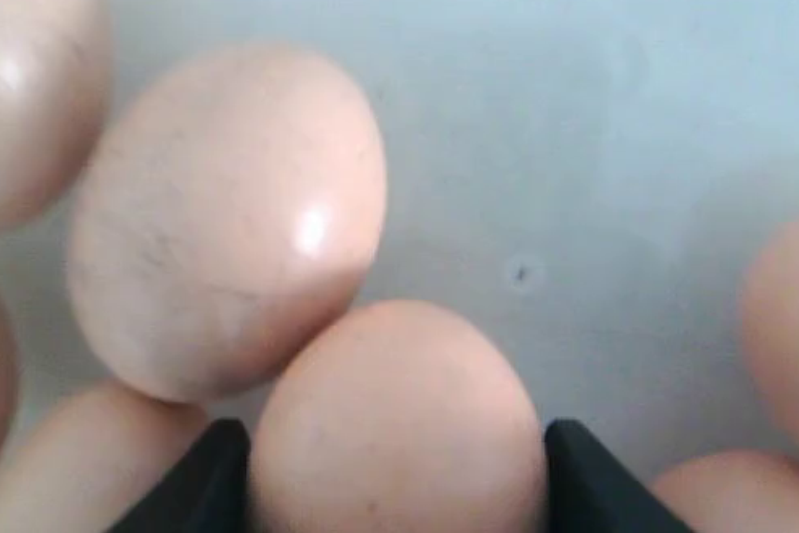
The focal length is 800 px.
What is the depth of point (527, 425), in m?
0.102
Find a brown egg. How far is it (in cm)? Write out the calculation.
Location: (230, 206)
Edge pixels: (90, 339), (364, 96)
Span in the image = √((364 - 90)² + (339 - 96)²) = 366 px
True span ≈ 5.1 cm
Depth = focal length × true span / span in the image = 800 × 5.1 / 366 = 11.1 cm
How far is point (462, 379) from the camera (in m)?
0.098
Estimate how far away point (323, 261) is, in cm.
10.7
